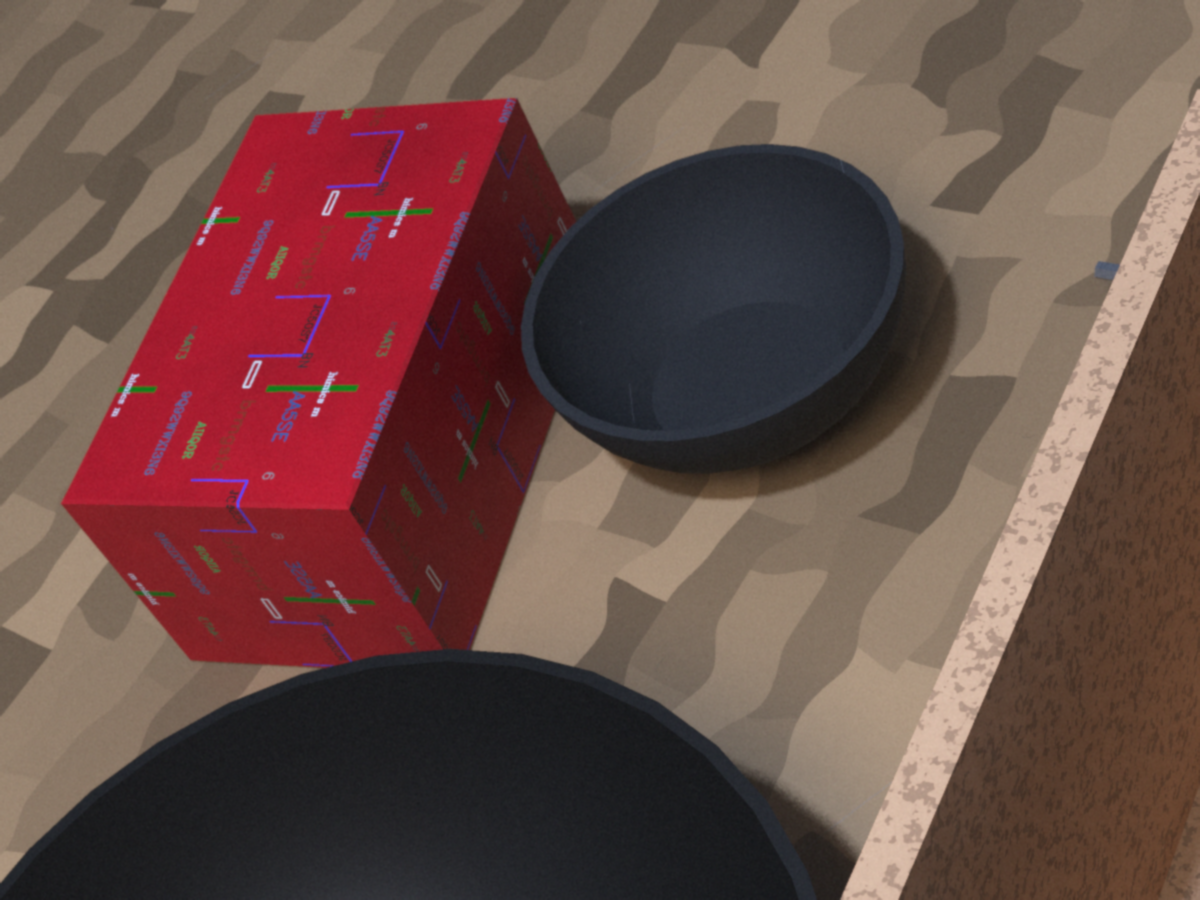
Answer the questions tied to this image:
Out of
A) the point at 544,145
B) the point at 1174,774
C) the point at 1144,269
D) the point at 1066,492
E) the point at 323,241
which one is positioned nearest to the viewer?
the point at 1066,492

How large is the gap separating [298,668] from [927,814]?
25.4cm

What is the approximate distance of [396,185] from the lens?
541 millimetres

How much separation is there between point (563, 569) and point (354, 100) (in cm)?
21.4

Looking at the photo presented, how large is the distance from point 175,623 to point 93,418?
10.9 cm

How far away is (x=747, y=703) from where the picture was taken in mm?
492

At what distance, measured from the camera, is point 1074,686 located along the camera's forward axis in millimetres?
365

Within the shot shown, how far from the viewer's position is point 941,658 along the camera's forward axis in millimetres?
483

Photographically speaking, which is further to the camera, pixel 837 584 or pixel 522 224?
pixel 522 224

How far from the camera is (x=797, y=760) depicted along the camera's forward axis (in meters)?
0.478

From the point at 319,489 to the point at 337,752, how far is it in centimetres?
5.8

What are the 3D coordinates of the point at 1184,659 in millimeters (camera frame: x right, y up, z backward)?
(110, -40, -417)

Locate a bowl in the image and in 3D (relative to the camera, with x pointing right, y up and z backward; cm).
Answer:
(719, 308), at (3.1, 3.6, -56.7)

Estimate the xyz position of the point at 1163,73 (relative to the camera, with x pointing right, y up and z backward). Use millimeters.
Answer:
(147, 98, -574)

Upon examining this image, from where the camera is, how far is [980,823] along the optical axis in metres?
0.337

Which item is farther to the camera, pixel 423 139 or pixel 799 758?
pixel 423 139

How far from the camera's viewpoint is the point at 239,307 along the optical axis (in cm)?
53.1

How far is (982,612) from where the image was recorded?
0.340 m
